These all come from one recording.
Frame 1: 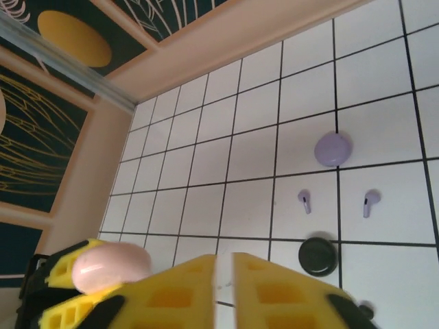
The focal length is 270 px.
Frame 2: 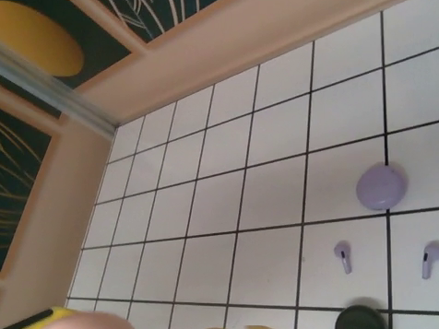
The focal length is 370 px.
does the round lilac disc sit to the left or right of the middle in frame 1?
right
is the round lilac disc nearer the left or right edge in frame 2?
right
